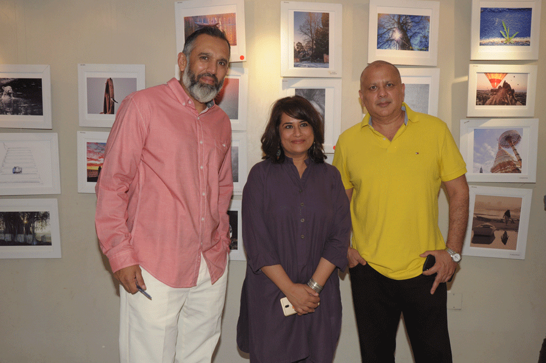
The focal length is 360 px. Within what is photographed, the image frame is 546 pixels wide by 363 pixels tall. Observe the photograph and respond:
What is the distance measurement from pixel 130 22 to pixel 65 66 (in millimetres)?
554

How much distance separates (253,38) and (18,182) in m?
1.96

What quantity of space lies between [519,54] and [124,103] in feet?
8.48

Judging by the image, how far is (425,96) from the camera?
2533 millimetres

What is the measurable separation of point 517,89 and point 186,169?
7.65 ft

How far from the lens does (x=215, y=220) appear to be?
75.0 inches

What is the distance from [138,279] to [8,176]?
1.67 meters

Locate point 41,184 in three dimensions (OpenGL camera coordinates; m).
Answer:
(-1.65, -0.02, -2.59)

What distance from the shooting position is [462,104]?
2564 millimetres

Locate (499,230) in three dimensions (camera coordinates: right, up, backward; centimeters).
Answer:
(163, -35, -260)

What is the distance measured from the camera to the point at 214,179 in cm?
189

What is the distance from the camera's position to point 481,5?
2467mm

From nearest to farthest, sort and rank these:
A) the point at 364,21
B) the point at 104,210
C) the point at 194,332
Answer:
the point at 104,210 < the point at 194,332 < the point at 364,21

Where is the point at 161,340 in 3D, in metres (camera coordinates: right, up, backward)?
(-0.53, -0.75, -1.72)

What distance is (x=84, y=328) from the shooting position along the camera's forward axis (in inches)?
104

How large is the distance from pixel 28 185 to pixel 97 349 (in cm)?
129

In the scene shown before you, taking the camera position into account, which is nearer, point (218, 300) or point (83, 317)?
point (218, 300)

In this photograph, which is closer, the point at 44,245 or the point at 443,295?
the point at 443,295

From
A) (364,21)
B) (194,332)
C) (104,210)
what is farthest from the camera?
(364,21)

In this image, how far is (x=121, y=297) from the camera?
1768mm

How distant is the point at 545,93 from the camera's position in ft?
8.34

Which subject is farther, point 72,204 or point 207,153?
point 72,204

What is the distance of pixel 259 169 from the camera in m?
1.95
